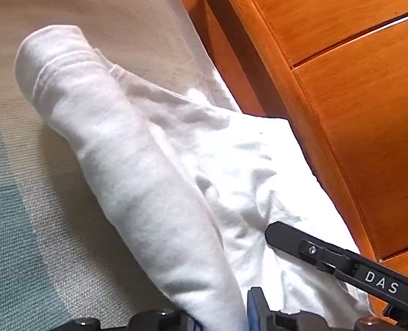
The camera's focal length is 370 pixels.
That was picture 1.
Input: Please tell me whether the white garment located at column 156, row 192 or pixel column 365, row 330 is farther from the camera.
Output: The white garment located at column 156, row 192.
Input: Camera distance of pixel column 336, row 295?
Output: 21.1 cm.
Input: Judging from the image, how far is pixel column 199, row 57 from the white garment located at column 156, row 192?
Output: 33.5 cm.
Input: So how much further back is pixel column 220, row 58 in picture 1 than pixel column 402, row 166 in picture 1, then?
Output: 9.4 cm.
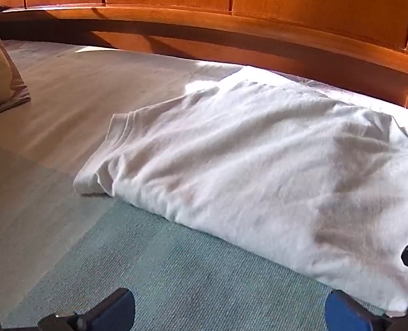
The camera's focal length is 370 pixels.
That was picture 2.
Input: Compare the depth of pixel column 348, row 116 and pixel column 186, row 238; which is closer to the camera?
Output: Pixel column 186, row 238.
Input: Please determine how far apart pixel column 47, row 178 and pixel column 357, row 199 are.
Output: 26.9 cm.
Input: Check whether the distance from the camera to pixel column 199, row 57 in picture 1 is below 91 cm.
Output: Yes.
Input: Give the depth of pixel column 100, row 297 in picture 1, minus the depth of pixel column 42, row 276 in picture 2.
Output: -7.1 cm.
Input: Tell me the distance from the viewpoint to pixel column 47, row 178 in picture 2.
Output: 31.8 cm.
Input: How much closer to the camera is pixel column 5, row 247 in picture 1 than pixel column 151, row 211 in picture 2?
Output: 14.1 cm.
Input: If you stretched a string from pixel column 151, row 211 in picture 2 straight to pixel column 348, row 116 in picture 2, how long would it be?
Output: 22.0 cm.
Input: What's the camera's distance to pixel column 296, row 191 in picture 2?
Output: 26.2 cm.
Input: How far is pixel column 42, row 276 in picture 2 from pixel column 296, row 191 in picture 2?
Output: 19.2 cm.
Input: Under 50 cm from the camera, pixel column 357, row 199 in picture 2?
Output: Yes.
